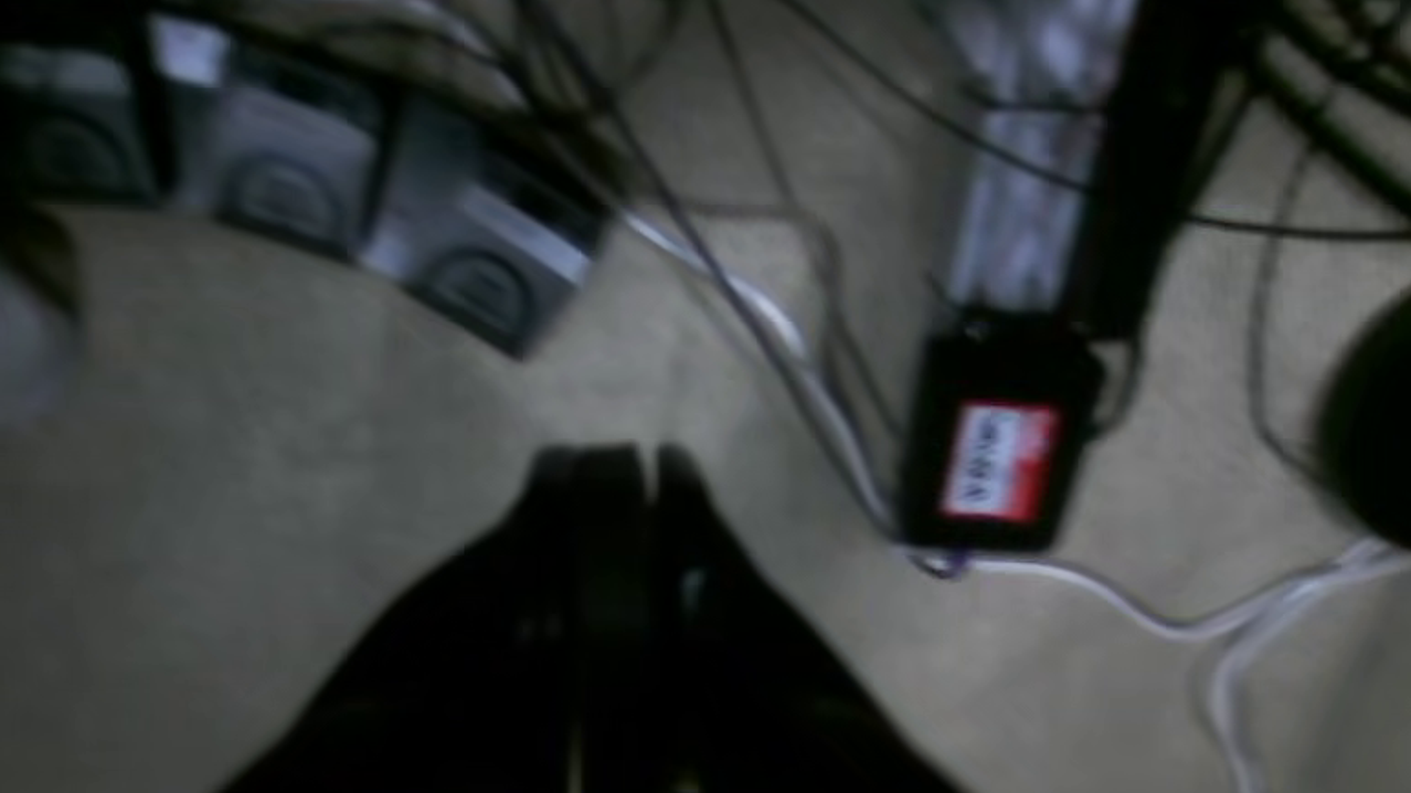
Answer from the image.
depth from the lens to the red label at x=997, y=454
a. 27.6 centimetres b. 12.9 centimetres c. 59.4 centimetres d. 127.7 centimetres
c
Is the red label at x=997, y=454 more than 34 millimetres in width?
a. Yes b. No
a
